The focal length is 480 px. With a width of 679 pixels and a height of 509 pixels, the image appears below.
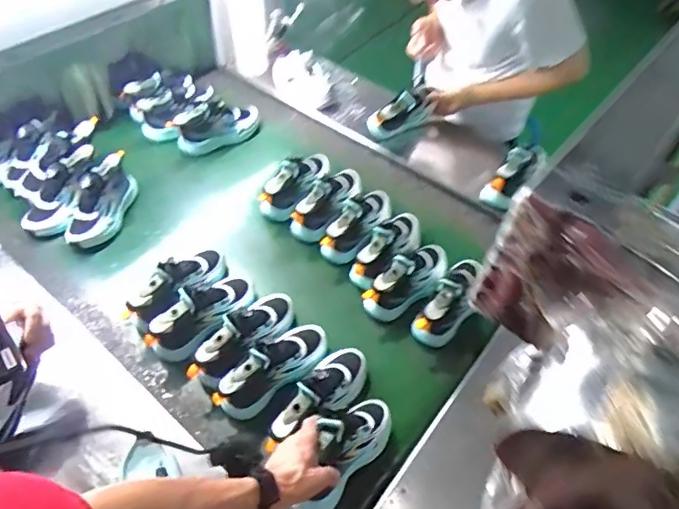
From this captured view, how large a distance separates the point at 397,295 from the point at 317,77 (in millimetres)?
709

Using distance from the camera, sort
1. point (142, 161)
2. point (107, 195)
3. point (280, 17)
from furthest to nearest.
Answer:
point (280, 17)
point (142, 161)
point (107, 195)

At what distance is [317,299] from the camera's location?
1009 mm

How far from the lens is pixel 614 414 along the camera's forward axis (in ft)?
0.563

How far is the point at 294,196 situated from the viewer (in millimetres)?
1066

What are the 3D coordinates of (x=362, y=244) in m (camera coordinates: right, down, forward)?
(0.048, -0.022, 1.011)

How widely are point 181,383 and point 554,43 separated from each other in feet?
3.688

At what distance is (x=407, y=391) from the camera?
868 millimetres

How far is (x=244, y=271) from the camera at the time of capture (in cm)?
110.0

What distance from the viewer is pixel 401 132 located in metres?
1.262

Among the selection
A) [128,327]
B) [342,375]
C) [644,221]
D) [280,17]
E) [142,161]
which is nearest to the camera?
[644,221]

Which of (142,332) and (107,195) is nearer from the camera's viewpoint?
(142,332)

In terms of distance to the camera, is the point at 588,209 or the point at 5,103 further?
the point at 5,103

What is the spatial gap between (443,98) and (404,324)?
617mm

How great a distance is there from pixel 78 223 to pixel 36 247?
115 millimetres

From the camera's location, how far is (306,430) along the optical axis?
65.5 centimetres

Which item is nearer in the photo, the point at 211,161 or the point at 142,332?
the point at 142,332

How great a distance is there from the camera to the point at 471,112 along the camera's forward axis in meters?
1.285

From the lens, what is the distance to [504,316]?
0.923 feet

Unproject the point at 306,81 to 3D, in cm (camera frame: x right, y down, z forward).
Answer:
(-9.1, -47.2, 130.0)

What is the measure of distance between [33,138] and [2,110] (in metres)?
0.087

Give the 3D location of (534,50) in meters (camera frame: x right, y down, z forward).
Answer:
(0.469, -0.490, 1.142)

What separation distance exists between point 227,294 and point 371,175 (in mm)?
440
